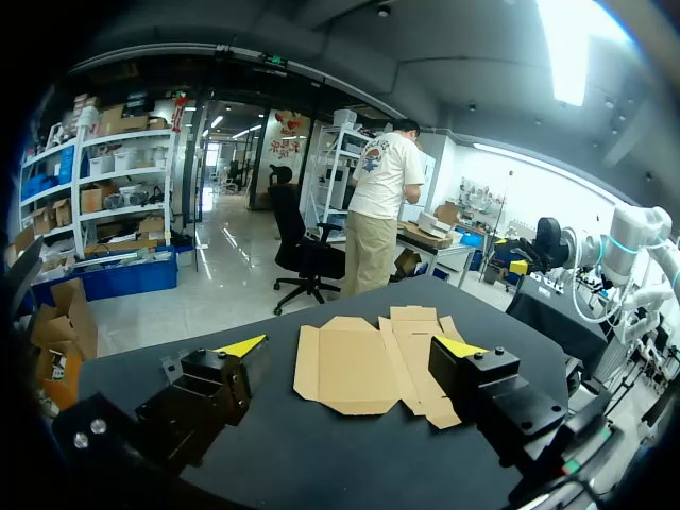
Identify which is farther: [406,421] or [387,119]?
[387,119]

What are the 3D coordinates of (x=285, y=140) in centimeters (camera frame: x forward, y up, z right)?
(284.1, 179.0, -94.5)

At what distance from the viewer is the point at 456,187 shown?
449.1 cm

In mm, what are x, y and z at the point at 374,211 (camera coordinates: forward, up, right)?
(1267, 292, 144)

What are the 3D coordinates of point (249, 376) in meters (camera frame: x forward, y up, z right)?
(0.078, -0.048, -0.042)

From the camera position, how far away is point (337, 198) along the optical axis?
307.8cm

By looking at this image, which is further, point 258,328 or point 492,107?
point 492,107

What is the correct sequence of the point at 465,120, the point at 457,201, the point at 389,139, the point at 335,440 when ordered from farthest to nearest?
1. the point at 457,201
2. the point at 465,120
3. the point at 389,139
4. the point at 335,440

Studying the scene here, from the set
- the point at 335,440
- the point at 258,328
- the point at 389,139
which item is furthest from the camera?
the point at 389,139

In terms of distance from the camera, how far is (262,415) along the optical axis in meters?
0.252

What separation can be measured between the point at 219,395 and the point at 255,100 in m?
4.070

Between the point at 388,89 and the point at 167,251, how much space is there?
3903 mm

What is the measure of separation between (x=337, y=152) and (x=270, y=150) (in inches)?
44.36

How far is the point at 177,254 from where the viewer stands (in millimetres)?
1784

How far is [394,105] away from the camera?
10.477ft

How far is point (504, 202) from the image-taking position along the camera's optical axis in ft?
12.304

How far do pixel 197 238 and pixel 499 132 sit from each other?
221.57 inches

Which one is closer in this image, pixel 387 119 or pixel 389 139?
pixel 389 139

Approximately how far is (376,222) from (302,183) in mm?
2359

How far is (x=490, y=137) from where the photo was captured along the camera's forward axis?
3.276 meters

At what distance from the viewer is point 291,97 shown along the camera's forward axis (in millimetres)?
2739

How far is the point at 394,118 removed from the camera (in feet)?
12.186

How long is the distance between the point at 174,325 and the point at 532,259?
1.896 m
